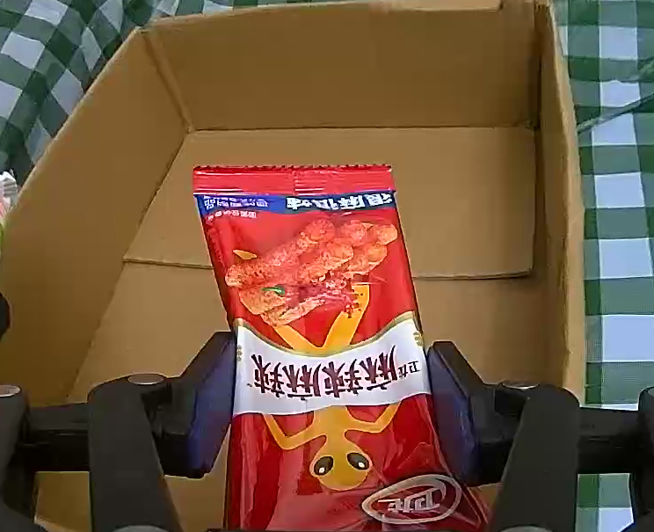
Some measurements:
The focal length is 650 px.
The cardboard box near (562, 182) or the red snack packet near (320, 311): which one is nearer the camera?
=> the red snack packet
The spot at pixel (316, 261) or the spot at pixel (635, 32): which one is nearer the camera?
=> the spot at pixel (316, 261)
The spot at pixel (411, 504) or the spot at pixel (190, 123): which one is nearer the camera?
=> the spot at pixel (411, 504)
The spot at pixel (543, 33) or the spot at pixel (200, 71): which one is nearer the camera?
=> the spot at pixel (543, 33)
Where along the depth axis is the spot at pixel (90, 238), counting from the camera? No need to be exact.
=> around 39 cm
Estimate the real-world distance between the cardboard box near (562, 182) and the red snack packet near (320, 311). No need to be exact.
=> around 16 cm
